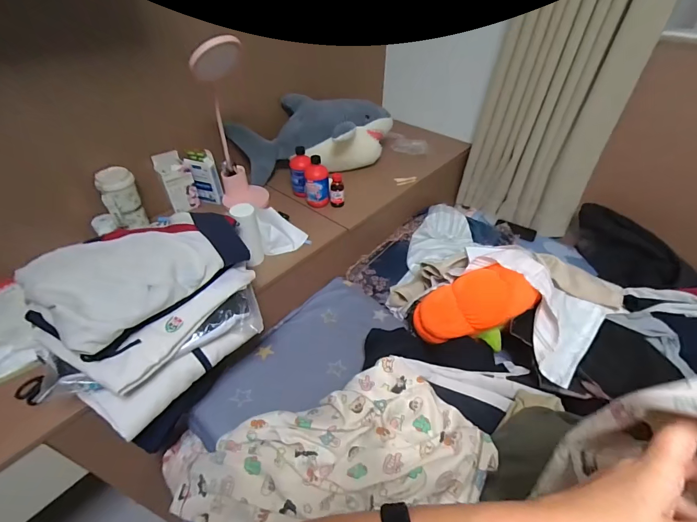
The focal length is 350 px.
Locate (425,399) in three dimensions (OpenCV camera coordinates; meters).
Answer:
(0.162, 0.292, 0.732)

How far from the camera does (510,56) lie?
1.135 m

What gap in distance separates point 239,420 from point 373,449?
0.324m

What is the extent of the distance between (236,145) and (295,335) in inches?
24.95

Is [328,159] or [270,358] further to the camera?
[328,159]

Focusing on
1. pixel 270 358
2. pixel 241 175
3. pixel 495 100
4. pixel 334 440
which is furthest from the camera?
pixel 495 100

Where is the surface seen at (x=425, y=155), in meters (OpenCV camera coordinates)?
(0.302, -0.415, 1.374)

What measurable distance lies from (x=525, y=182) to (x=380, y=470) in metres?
1.136

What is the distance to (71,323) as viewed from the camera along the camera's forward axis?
54.6 centimetres

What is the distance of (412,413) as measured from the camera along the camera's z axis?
70.4 centimetres

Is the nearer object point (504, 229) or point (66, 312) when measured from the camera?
point (66, 312)

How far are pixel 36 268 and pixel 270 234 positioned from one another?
467 millimetres

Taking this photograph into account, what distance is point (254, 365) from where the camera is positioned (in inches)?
34.54

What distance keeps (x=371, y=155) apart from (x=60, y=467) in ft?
3.822

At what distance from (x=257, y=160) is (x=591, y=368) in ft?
3.683

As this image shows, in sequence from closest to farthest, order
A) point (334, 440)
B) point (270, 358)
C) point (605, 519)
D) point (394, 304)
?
point (605, 519), point (334, 440), point (270, 358), point (394, 304)

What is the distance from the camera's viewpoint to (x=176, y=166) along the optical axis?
3.342 ft

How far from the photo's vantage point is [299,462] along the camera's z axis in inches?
26.21

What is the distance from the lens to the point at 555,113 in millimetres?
1140

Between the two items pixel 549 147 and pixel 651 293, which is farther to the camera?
pixel 549 147

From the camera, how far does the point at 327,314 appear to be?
1.004m

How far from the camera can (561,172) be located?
1.238 m

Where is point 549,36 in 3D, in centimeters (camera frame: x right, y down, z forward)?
(60.1, -66.9, 103.8)
